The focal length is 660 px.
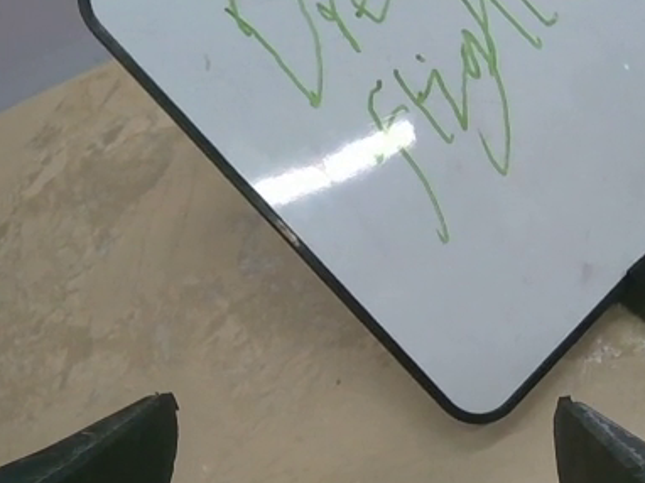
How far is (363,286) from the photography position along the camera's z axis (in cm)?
32.5

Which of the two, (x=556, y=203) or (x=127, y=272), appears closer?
(x=556, y=203)

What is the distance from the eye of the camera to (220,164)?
329mm

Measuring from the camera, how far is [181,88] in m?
0.331

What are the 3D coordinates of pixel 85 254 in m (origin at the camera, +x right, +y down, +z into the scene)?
(-0.171, 0.010, 0.501)

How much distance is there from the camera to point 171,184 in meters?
0.516

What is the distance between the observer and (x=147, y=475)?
13.0 cm

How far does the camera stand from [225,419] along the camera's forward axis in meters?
0.394

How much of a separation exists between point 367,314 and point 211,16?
0.537ft

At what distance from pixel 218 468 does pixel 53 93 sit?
39.7 centimetres

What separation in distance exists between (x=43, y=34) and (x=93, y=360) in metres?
0.326

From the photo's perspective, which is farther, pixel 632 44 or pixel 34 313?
pixel 34 313

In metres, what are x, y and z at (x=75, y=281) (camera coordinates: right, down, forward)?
(-0.174, 0.029, 0.490)

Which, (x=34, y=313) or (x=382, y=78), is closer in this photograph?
(x=382, y=78)

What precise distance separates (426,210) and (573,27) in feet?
0.441

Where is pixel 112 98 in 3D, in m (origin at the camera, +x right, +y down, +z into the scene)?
(-0.176, -0.120, 0.594)

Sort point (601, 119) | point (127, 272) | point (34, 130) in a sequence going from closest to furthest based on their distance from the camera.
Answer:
point (601, 119), point (127, 272), point (34, 130)

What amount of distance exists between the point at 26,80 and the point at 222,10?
1.223 feet

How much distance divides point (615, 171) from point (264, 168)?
0.618 feet

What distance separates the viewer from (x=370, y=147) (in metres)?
0.336

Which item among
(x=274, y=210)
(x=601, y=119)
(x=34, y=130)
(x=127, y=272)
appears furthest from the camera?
(x=34, y=130)

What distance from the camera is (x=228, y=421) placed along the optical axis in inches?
15.44

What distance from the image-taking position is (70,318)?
18.57 inches
